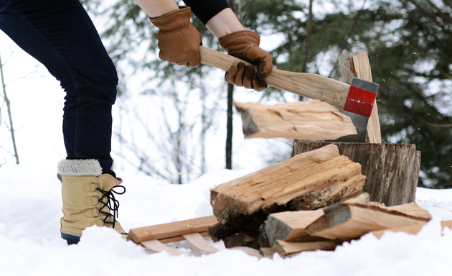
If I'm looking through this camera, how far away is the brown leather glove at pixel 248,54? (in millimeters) 1481 mm or so.
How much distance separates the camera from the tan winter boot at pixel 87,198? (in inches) Its depth is about 48.3 in.
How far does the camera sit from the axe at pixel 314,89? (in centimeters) About 140.2 cm.
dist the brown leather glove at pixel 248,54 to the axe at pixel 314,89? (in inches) Roughly 10.4 in in a straight line.
